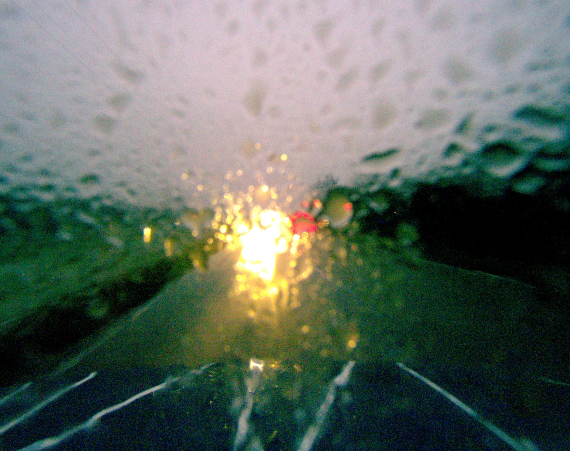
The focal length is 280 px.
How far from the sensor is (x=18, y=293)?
18.9 metres

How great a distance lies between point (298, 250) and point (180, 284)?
8596 mm

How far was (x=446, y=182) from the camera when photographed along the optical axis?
1903 cm

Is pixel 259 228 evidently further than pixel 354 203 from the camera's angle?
No

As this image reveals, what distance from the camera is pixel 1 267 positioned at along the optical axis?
30.2 meters

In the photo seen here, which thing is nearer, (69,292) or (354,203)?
(69,292)

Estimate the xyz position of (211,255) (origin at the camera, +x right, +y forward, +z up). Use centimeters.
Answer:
(-382, 1381, -155)

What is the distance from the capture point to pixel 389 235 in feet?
77.0

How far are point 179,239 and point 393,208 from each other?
64.5m

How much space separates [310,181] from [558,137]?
14969mm

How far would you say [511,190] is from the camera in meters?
12.5

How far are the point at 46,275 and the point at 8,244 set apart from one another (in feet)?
172

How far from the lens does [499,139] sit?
14454 millimetres

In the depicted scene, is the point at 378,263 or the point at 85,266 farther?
the point at 85,266

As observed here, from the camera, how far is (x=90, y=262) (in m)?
33.8

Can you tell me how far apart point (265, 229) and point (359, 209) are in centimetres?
1087

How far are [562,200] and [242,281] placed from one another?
1299cm

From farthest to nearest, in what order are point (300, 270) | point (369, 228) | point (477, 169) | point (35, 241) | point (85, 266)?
point (35, 241), point (85, 266), point (369, 228), point (477, 169), point (300, 270)

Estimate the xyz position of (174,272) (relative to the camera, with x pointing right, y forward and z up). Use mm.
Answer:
(-3744, 8952, -1578)

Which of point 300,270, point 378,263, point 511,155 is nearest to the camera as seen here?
point 300,270

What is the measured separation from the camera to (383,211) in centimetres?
2599

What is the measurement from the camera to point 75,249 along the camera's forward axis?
163 ft

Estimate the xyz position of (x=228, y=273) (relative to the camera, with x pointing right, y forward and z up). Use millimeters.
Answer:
(-1903, 8902, -1554)
